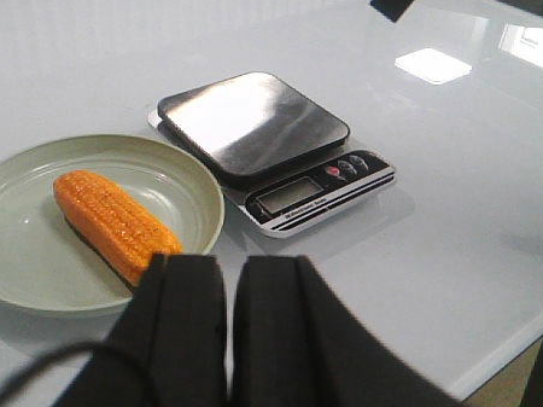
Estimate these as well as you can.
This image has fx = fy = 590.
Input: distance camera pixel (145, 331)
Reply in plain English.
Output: Its depth is about 8.8 cm.
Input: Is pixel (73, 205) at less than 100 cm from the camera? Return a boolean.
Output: true
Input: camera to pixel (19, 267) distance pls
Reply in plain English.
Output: I'd say 41.1 cm.
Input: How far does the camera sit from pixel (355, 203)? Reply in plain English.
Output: That's 48.1 cm.
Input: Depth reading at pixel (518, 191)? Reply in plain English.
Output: The depth is 54.7 cm.
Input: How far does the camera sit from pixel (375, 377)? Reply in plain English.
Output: It's about 7.6 cm away.
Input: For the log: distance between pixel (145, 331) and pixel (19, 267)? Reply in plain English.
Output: My estimate is 36.0 cm.
